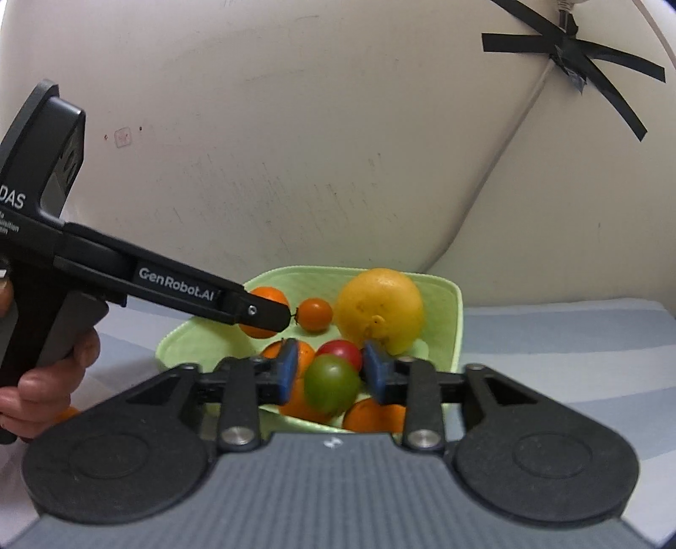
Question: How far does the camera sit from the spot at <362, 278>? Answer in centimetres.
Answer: 21.3cm

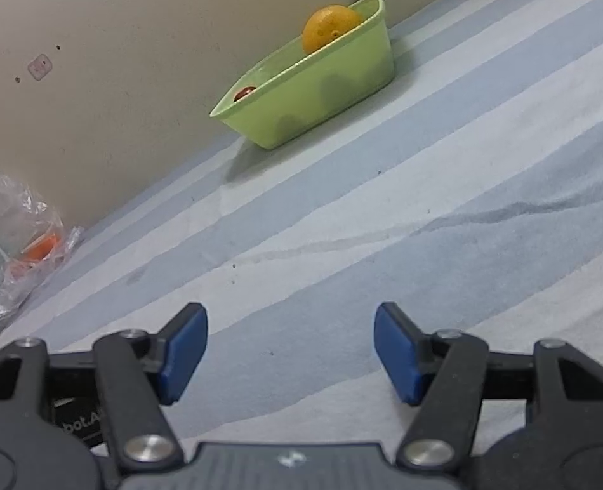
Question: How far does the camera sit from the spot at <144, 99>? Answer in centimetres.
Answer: 52.5cm

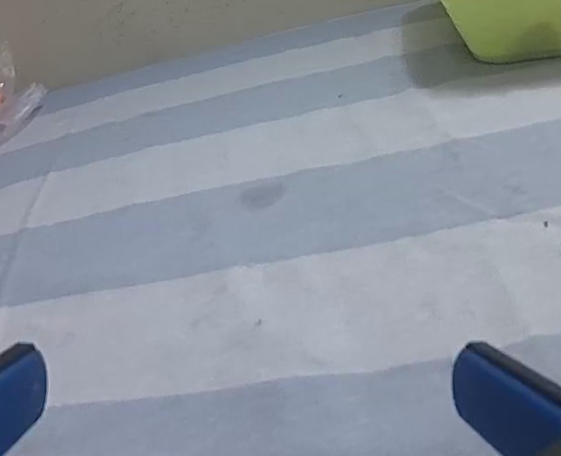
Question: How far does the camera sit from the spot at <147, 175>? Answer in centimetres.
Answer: 33.5cm

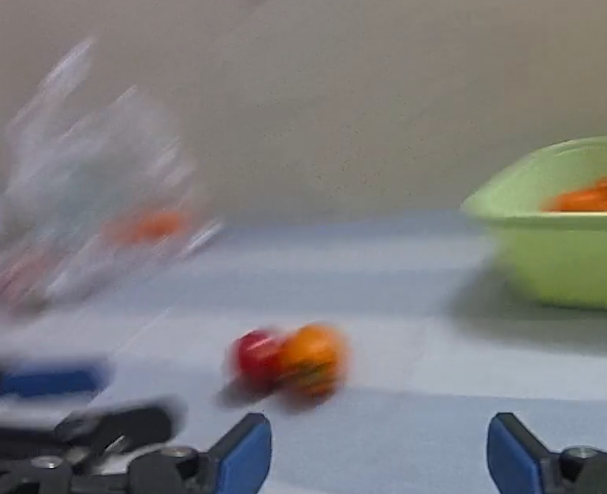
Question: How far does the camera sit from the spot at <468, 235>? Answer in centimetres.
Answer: 38.2cm

